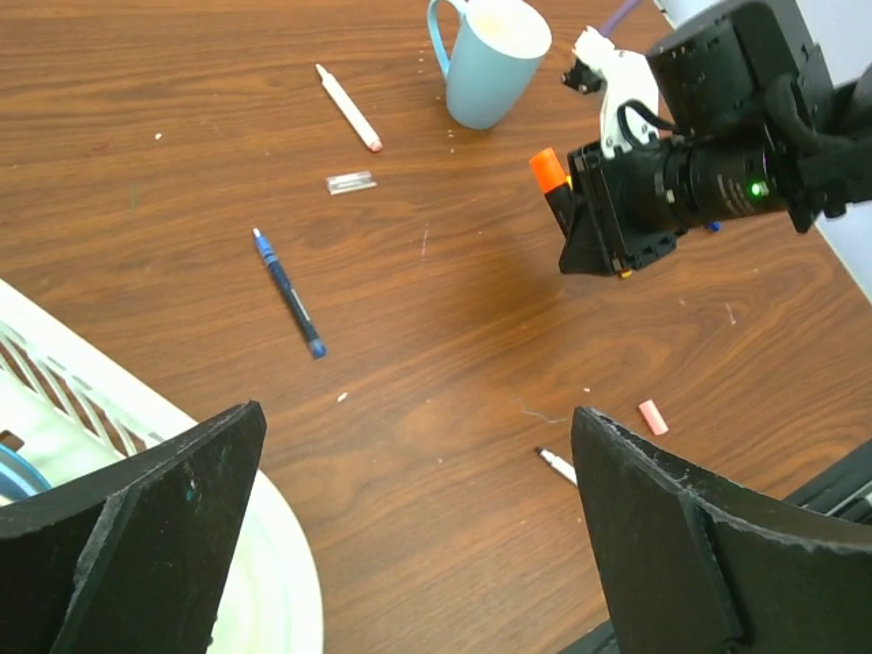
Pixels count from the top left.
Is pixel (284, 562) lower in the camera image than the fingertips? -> yes
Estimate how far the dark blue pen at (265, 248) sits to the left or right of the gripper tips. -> 13cm left
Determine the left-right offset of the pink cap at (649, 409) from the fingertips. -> 19cm right
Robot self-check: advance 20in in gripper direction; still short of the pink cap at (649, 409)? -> no
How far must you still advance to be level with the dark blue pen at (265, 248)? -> 25cm
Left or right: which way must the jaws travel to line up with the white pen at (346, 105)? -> left
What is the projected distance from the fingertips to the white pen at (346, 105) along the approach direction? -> 42cm
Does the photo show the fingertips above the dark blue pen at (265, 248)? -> no
